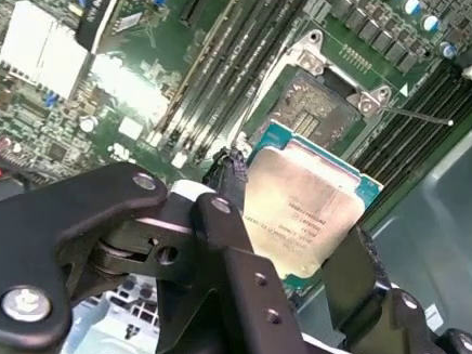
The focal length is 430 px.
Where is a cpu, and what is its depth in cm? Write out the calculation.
Pixel: (304, 214)
Edge pixels: (248, 179), (342, 238)
Size in pixels = √((342 - 248)² + (238 - 179)²) = 111 px
True size ≈ 4.0 cm
Depth = focal length × true size / size in pixels = 430 × 4.0 / 111 = 15.5 cm
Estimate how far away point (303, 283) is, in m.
0.169
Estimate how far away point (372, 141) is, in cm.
28.9
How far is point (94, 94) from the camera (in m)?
0.278
